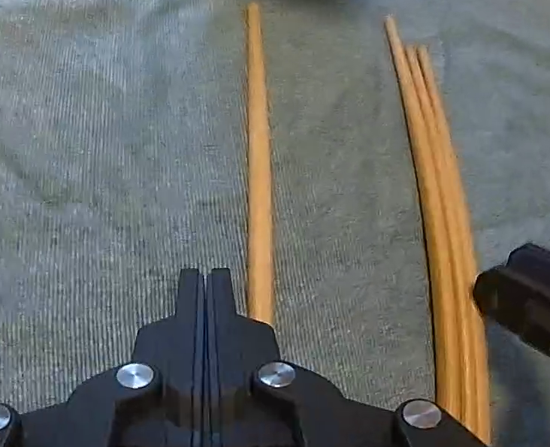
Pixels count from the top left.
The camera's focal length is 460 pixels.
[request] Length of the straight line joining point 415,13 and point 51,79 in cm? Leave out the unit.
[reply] 19.5
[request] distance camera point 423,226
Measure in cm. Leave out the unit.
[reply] 16.8
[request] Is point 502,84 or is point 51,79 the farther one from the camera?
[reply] point 502,84
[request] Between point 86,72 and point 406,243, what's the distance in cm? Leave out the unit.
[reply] 13.1
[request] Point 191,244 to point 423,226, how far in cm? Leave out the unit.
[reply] 8.7
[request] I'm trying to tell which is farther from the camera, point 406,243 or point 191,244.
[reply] point 406,243
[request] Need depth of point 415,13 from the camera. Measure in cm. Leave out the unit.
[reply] 23.3
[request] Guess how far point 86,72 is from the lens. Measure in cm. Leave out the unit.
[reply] 15.0
